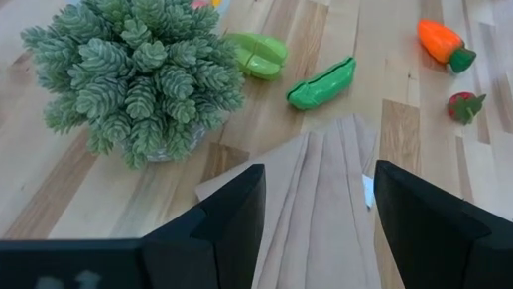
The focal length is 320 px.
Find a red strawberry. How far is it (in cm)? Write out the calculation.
Pixel: (465, 102)
Edge pixels: (459, 121), (469, 93)
Size in pixels = √((469 − 459)² + (121 − 93)²) = 30 px
Physical size ≈ 3.4 cm
Distance = focal length × physical size ÷ size in pixels = 320 × 3.4 ÷ 30 = 36.3 cm
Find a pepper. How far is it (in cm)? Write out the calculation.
Pixel: (441, 41)
Edge pixels: (420, 21), (467, 68)
Size in pixels = √((467 − 420)² + (68 − 21)²) = 66 px
Physical size ≈ 9.2 cm
Distance = focal length × physical size ÷ size in pixels = 320 × 9.2 ÷ 66 = 44.6 cm
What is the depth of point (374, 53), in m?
0.429
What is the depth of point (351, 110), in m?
0.369
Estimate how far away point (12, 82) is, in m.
0.318
